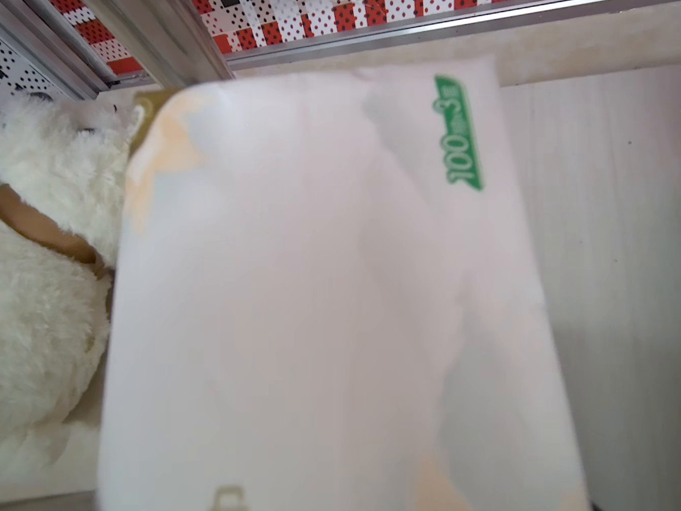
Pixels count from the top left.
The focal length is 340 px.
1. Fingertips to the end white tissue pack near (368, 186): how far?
The fingertips are 73 mm from the end white tissue pack near (368, 186).
